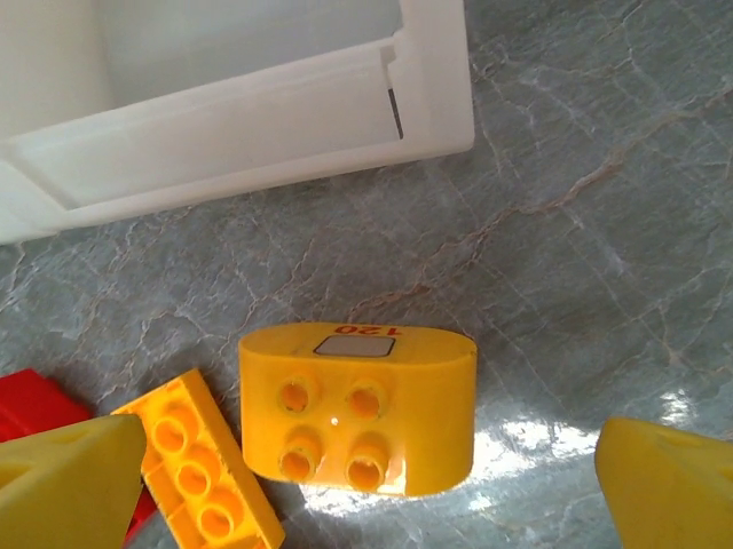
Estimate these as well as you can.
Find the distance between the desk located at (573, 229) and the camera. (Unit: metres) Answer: Looks like 0.122 metres.
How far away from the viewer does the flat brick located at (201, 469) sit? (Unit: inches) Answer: It's 5.6 inches away.
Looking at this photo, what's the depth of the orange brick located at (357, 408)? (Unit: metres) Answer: About 0.100 metres from the camera.
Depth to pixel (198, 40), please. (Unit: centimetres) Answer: Maybe 13.8 centimetres.
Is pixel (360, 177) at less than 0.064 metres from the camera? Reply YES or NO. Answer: NO
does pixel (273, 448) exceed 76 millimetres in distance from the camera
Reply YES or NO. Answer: YES
